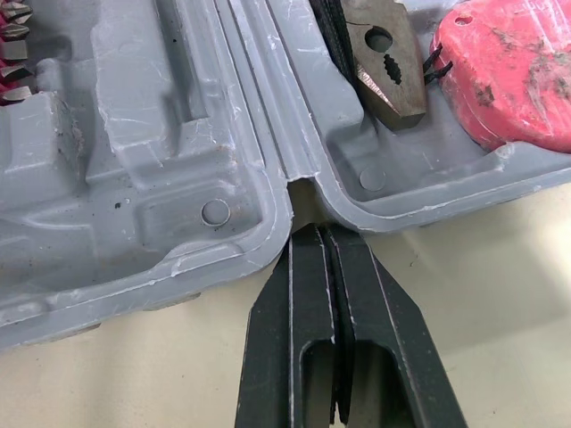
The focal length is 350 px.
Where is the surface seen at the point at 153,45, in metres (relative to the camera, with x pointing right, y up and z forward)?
(-0.036, 0.045, 0.094)

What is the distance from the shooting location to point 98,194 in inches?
3.69

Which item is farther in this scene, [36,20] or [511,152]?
[36,20]

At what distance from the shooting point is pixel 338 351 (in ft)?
0.20

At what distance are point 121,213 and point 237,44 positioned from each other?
5.3 cm

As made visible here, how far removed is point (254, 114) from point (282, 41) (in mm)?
26

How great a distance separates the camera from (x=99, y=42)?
0.09 meters

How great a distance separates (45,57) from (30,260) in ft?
0.21

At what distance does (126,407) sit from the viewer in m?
0.09

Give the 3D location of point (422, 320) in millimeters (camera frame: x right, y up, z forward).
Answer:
(24, -19, 62)

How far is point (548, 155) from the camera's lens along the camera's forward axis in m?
0.08

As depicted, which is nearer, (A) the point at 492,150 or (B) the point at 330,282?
(B) the point at 330,282

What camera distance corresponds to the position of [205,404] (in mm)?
91

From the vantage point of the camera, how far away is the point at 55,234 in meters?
0.09

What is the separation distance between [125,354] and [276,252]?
2.28 inches

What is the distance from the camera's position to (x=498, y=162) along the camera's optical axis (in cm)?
8.3

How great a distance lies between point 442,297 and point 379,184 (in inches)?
1.46

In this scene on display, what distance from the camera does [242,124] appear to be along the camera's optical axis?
0.08m

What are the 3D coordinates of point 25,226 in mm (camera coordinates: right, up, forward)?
(-67, -3, 90)

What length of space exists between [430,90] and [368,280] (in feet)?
0.22
